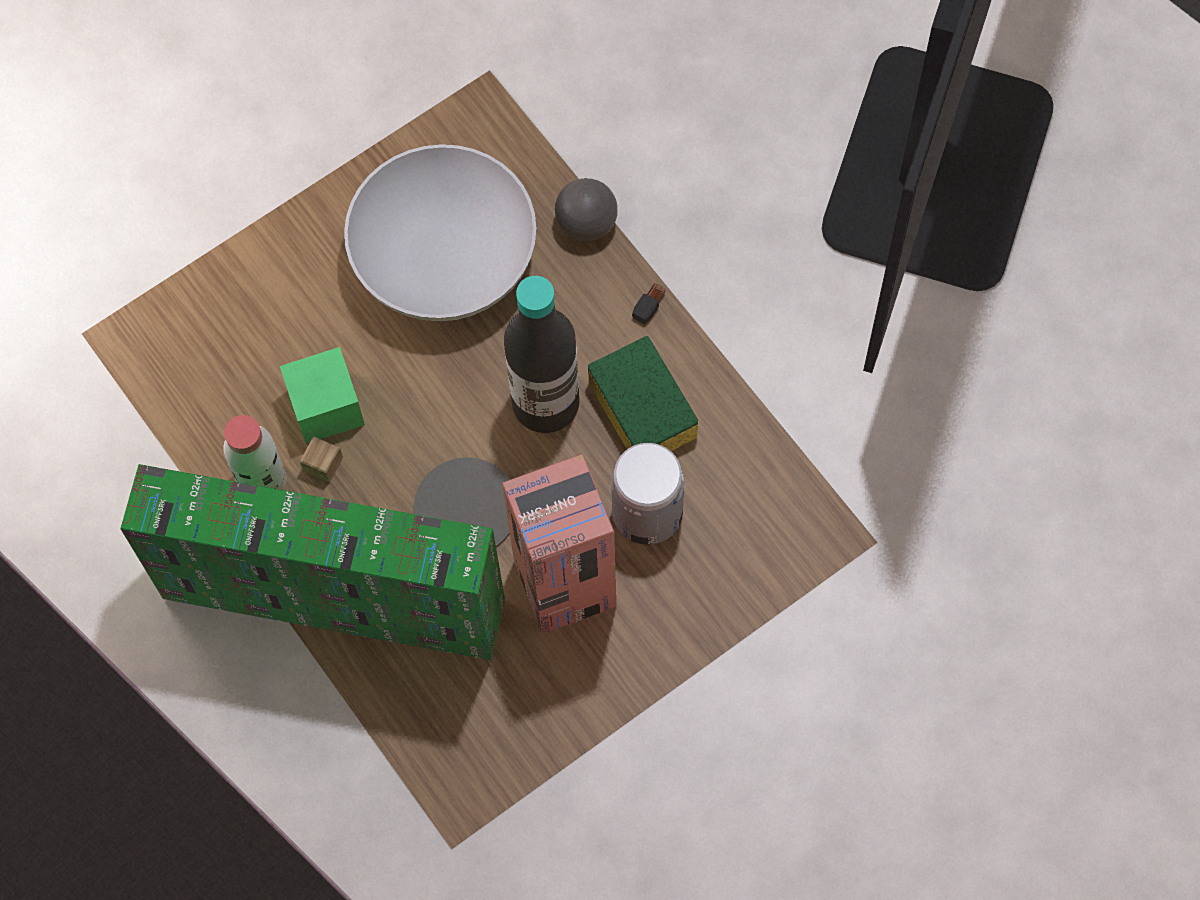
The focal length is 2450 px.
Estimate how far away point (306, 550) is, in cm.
192.3
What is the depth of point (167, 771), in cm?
298.6
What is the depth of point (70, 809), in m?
2.97
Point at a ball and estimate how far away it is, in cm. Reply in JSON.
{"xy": [586, 209], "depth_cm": 217.3}
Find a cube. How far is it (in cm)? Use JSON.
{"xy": [321, 459], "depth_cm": 212.2}
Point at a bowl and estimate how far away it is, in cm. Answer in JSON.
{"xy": [440, 232], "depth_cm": 222.3}
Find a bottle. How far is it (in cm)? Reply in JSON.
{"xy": [253, 454], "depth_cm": 204.7}
